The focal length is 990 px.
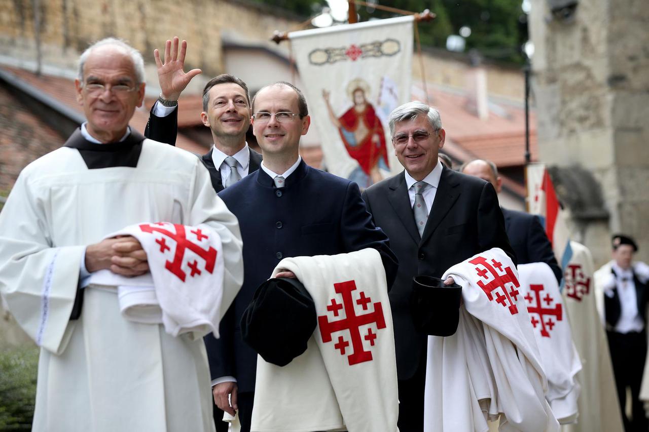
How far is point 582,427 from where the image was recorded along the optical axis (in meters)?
8.25

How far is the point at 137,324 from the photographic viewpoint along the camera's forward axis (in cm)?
353

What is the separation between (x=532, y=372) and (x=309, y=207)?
149 centimetres

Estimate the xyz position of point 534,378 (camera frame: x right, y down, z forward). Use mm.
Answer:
(1066, 825, 5012)

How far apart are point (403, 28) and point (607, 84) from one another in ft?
17.1

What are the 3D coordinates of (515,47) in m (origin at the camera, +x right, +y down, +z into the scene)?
(6.81, -6.03, 35.28)

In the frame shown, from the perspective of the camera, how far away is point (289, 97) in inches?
179

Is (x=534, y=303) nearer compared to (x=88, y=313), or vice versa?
(x=88, y=313)

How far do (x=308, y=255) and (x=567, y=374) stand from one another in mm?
3121

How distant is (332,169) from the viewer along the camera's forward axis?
366 inches

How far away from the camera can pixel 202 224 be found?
3717 millimetres

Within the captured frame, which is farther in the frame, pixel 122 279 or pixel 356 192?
pixel 356 192

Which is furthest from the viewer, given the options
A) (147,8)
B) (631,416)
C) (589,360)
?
(147,8)

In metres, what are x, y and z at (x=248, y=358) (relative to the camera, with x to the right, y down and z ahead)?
(-0.35, 0.65, 4.50)

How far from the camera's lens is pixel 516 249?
23.3 ft

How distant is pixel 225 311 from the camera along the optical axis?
370cm

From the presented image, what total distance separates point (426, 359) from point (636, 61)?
934 centimetres

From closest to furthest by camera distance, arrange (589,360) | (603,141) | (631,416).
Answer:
1. (589,360)
2. (631,416)
3. (603,141)

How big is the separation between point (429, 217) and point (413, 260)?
0.24 m

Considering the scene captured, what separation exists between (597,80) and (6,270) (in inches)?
442

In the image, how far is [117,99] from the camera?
3.63m

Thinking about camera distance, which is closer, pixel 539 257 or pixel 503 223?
pixel 503 223

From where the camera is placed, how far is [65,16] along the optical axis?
58.1 ft
